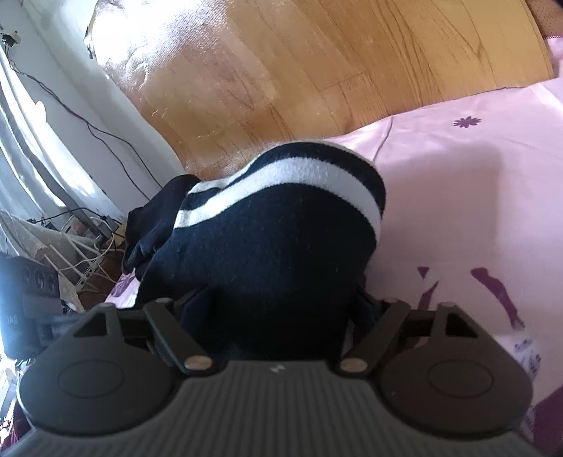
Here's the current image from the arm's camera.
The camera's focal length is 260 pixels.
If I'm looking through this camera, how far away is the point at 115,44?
448 millimeters

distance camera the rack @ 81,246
716 millimeters

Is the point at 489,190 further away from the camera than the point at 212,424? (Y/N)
Y

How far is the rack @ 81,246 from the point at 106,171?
272 millimeters

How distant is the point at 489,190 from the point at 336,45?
332 millimeters

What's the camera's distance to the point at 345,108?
419 millimeters

